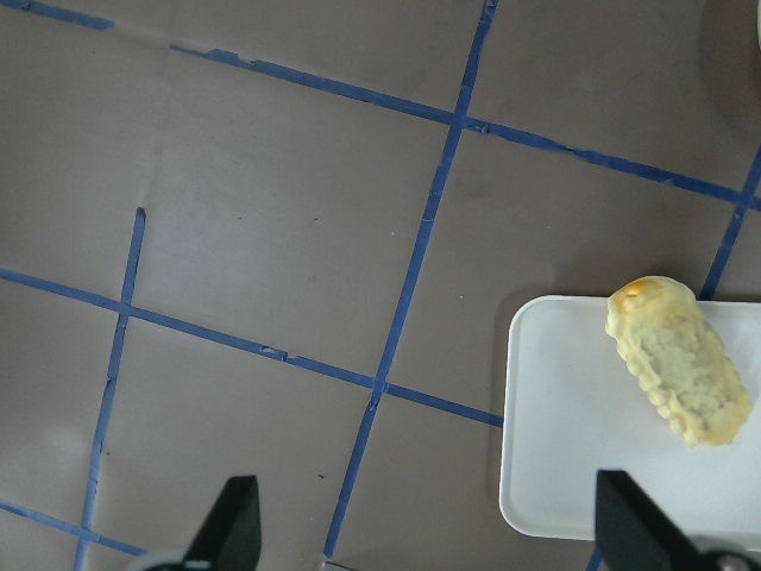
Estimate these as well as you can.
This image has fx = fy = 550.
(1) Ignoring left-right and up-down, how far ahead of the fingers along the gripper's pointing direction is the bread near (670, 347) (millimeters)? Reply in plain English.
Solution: The forward offset of the bread near (670, 347) from the gripper's fingertips along the gripper's axis is 254 mm.
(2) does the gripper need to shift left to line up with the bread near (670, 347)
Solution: no
